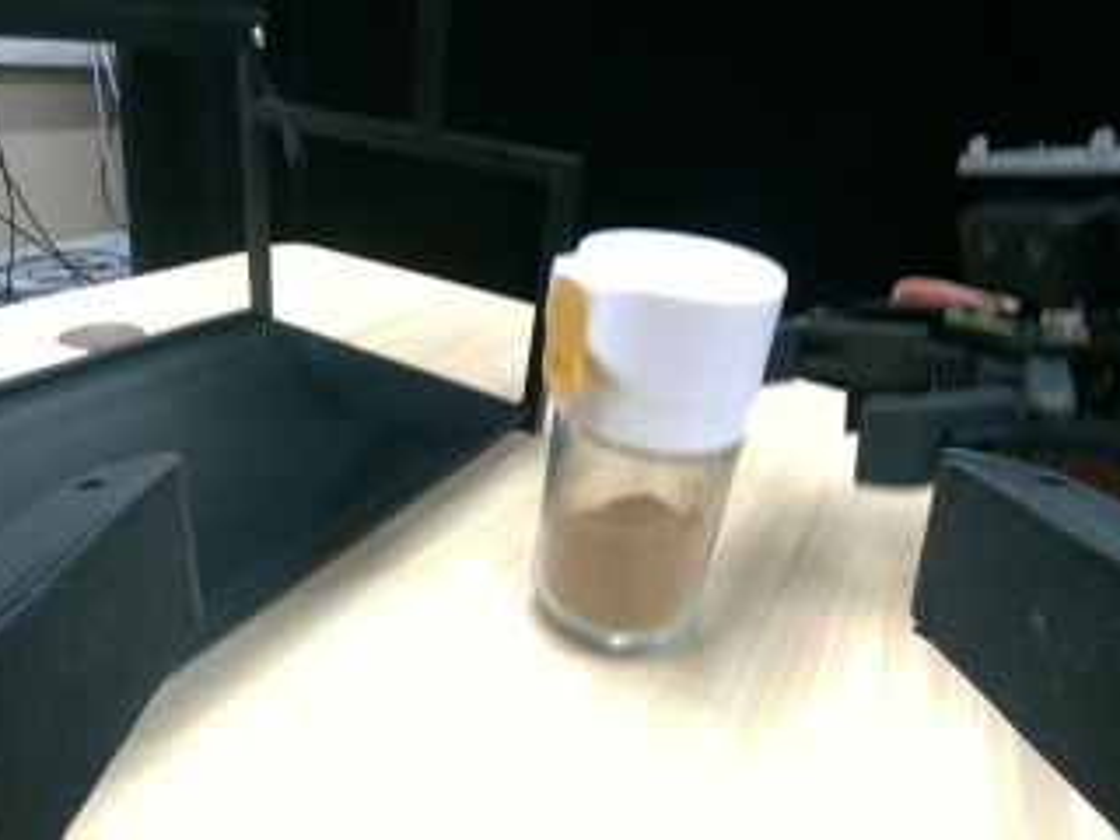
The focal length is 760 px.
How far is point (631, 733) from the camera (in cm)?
21.9
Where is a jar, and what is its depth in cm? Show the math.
Location: (642, 456)
Edge pixels: (552, 418), (735, 463)
Size in pixels = sqrt((735 - 552)^2 + (463 - 418)^2) = 188 px
Actual size ≈ 5.3 cm
Distance from the camera = focal length * actual size / size in pixels = 760 * 5.3 / 188 = 21.4 cm
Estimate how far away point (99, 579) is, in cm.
7.1
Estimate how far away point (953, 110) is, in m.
0.863
